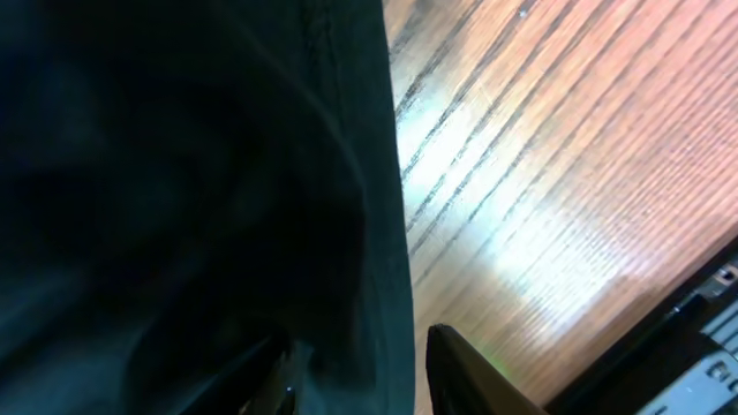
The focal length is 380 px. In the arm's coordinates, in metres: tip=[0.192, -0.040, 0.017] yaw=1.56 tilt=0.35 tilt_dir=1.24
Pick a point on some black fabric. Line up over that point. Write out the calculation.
Black fabric: at (201, 196)
Where the gripper would land: (340, 282)
Gap right in the image ≈ -0.032 m
Gap up in the image ≈ 0.034 m
Image right, in the arm's axes = (cos(yaw), sin(yaw)) = (cos(1.56), sin(1.56)) = (0.011, 1.000)
Image up, in the arm's axes = (-sin(yaw), cos(yaw)) = (-1.000, 0.011)
Move = gap right × image right + gap up × image up = -0.032 × (0.011, 1.000) + 0.034 × (-1.000, 0.011) = (-0.034, -0.032) m
Goal = tip + move = (0.192, -0.040) + (-0.034, -0.032) = (0.158, -0.072) m
Distance to move = √((-0.034)² + (-0.032)²) = 0.047 m
Lined up before the move (within 0.02 m)? 0.047 ≥ 0.02, so no
